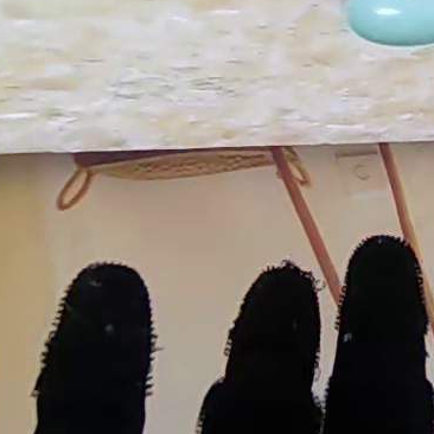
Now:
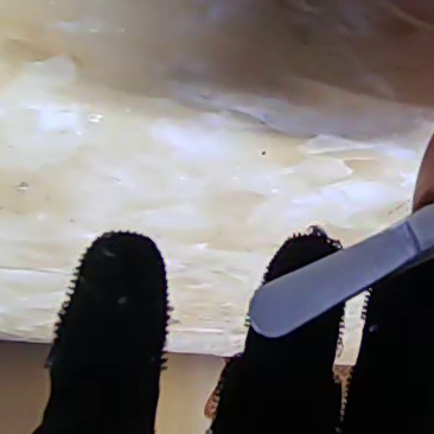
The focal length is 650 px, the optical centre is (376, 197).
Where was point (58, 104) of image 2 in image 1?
out of view
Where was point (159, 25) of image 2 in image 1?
out of view
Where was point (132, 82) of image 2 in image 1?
out of view
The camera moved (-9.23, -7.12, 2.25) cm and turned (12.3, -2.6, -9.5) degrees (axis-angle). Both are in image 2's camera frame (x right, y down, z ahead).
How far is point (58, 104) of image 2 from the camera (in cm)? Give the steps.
Same point in image 1: out of view, so can't triangulate
Depth by eye: about 15.7 cm
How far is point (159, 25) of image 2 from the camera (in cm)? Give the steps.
Same point in image 1: out of view, so can't triangulate
Depth by eye: about 13.3 cm
